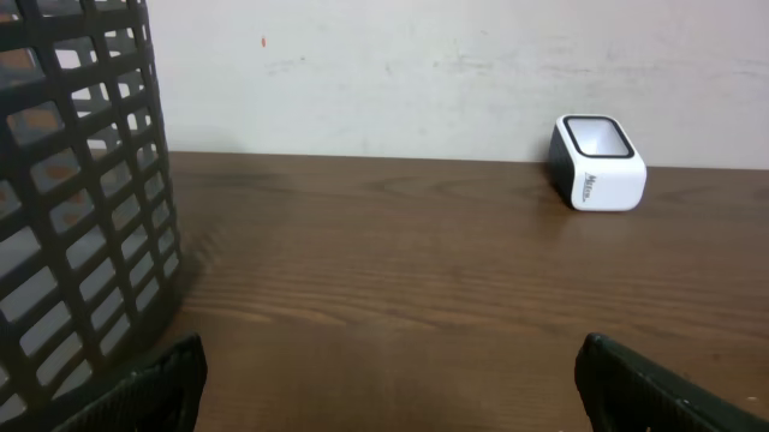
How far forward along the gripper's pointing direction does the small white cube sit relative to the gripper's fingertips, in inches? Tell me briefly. Around 14.3 in to go.
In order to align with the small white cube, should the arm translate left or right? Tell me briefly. right
